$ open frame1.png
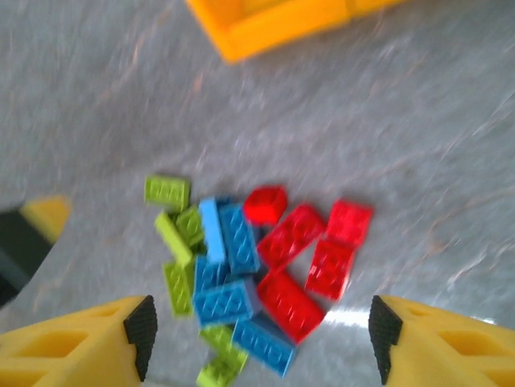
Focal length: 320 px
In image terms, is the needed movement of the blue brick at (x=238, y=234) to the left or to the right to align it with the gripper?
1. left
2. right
2.
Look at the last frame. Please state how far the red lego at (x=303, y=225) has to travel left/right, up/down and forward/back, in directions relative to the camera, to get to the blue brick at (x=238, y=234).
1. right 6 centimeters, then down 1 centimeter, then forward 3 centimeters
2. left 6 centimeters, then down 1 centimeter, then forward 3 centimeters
2.
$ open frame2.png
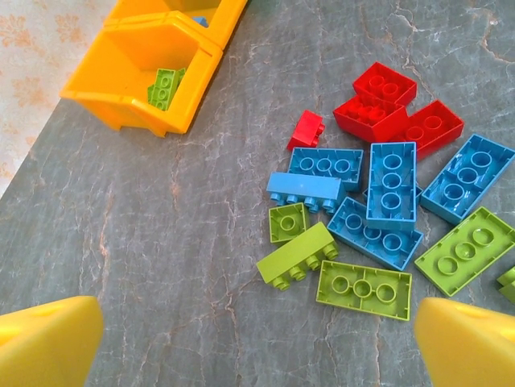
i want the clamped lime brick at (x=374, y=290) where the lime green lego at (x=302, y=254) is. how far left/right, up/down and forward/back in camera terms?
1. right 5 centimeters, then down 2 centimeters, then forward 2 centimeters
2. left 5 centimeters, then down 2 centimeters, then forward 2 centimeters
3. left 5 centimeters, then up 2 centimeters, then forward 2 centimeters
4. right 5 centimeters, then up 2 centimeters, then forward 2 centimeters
3.
